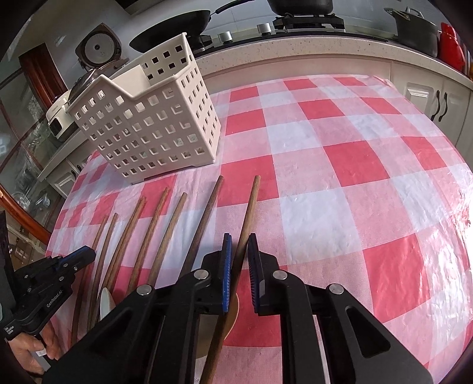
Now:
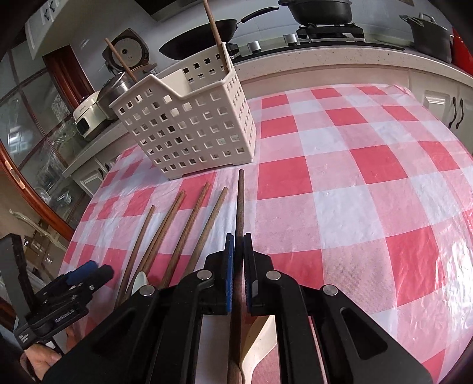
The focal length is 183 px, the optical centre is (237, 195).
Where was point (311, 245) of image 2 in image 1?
hidden
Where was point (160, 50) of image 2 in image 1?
[130, 44]
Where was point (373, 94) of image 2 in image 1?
[351, 86]
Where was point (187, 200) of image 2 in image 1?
[147, 207]
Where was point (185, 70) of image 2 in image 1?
[144, 66]
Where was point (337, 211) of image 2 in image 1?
[307, 220]
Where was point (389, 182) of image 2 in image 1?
[368, 184]
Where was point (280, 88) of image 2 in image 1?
[251, 79]
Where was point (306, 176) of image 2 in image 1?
[272, 177]
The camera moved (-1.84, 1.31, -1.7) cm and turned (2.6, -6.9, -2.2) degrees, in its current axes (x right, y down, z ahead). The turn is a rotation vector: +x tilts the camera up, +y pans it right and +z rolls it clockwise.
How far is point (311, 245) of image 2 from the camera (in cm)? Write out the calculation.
In image 1: hidden, so can't triangulate
Depth by eye ≈ 13.1 cm
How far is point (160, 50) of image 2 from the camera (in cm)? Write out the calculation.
In image 1: (130, 44)
Lens distortion: too large to triangulate
Depth by eye ≈ 45.8 cm
